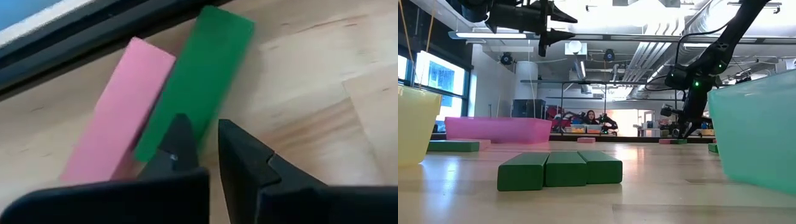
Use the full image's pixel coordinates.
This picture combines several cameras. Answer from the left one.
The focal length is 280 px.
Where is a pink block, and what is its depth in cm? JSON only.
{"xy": [117, 116], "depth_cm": 12.2}
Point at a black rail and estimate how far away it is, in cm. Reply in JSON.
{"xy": [87, 21], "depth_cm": 14.2}
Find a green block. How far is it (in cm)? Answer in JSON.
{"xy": [203, 69], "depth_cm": 11.9}
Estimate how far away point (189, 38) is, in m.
0.12
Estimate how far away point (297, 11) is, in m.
0.13
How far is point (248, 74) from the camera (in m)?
0.13
